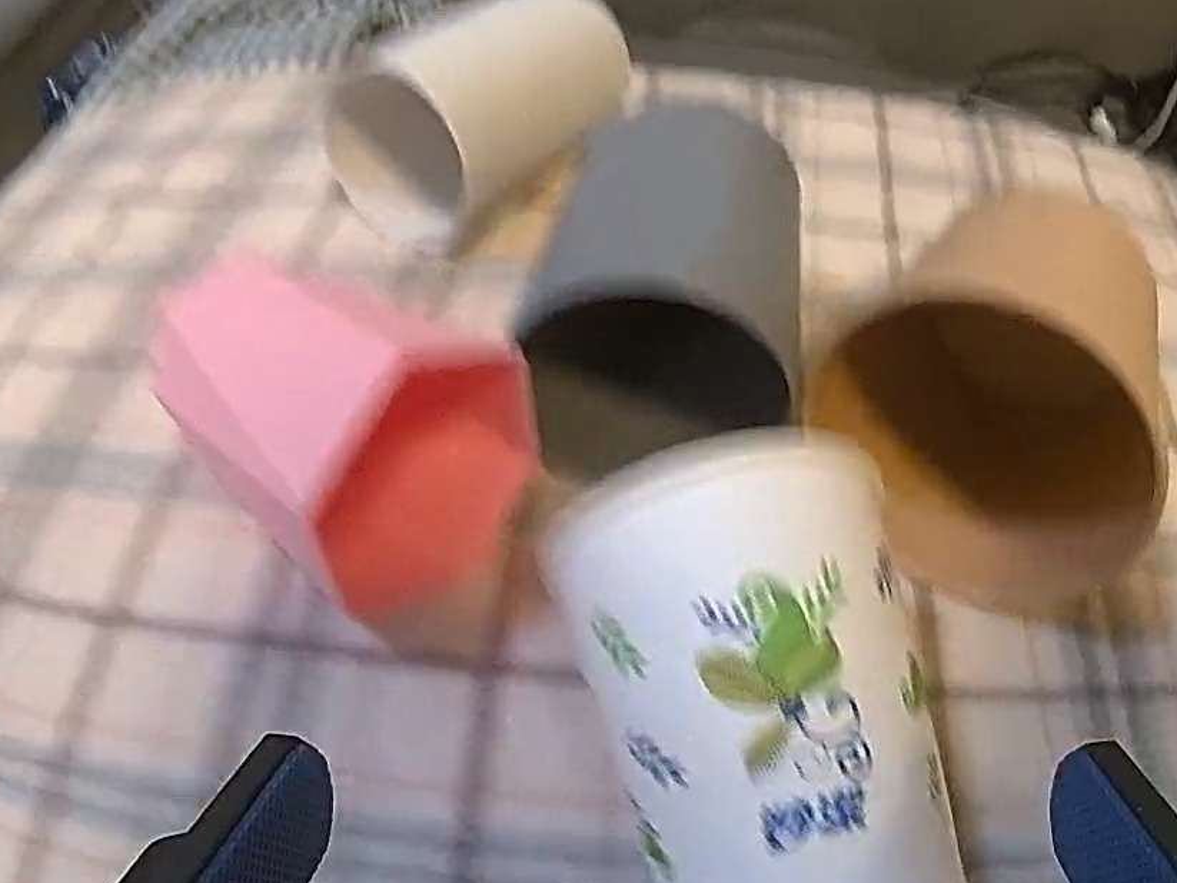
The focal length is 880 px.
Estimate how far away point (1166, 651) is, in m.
0.214
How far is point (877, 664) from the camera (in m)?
0.143
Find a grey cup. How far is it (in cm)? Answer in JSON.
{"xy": [717, 262], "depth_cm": 19.1}
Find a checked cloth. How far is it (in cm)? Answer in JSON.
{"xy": [9, 637], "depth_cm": 18.2}
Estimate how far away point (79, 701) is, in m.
0.176
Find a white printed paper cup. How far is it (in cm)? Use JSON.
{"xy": [724, 578], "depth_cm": 13.9}
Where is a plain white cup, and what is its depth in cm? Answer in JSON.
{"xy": [446, 113], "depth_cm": 23.9}
